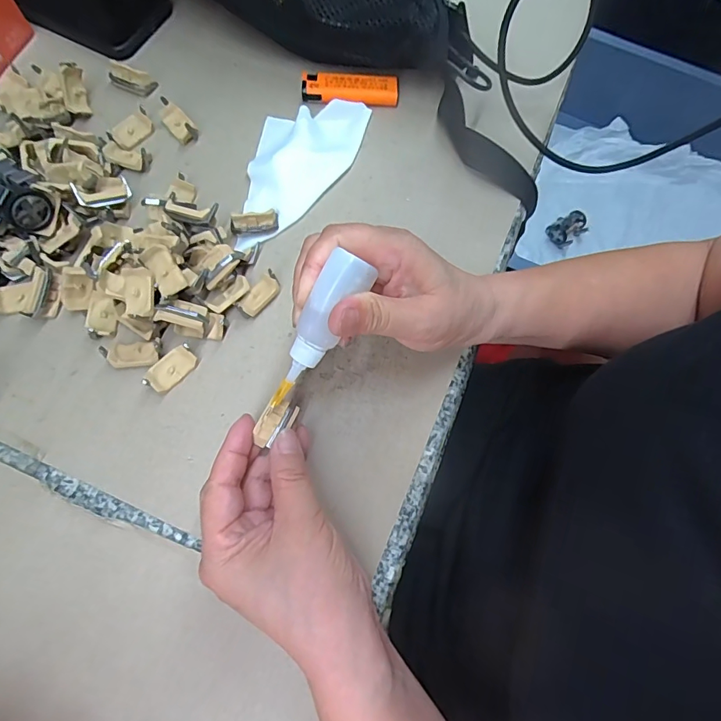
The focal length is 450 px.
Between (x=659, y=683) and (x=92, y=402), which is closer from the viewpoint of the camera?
(x=659, y=683)

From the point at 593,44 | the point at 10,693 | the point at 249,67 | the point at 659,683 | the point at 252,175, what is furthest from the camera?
the point at 593,44

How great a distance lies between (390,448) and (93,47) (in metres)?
0.420

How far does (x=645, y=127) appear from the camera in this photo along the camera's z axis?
69.8 cm

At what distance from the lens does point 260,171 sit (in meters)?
0.344

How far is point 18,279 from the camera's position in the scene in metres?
0.308

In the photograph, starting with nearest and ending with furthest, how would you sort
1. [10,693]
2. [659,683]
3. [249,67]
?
[659,683], [10,693], [249,67]

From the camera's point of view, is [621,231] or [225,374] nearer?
[225,374]

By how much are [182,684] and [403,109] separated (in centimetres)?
43.6

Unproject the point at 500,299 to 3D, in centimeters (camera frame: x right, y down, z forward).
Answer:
(8.4, -3.7, 26.9)

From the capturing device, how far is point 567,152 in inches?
27.81

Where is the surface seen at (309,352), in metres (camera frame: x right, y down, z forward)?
(-0.027, -0.004, 0.233)

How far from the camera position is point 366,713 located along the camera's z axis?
20.0cm

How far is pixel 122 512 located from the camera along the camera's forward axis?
269 millimetres

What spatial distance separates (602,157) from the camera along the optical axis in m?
0.703

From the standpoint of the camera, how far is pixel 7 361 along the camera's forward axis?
0.965 ft

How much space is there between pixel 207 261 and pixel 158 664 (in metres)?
0.239

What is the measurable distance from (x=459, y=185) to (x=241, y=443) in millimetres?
264

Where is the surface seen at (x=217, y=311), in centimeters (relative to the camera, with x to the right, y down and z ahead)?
(-9.6, -3.3, 30.0)

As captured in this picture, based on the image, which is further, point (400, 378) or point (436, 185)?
point (436, 185)

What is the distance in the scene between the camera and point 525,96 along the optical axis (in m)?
0.383

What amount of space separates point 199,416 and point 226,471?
72 mm

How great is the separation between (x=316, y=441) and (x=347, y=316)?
10.5 cm
